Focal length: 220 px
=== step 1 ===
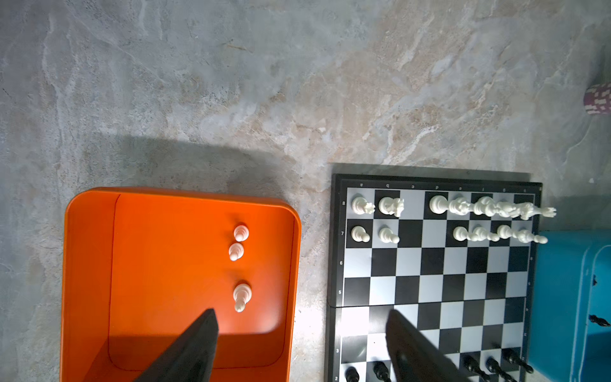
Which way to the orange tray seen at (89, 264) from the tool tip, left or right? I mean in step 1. left
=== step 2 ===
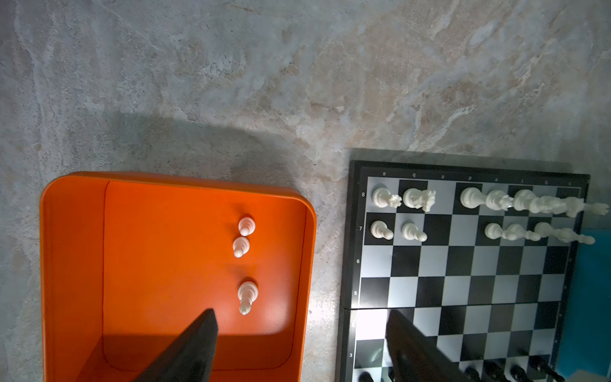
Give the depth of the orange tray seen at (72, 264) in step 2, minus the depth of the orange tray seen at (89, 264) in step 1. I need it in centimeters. -2.6cm
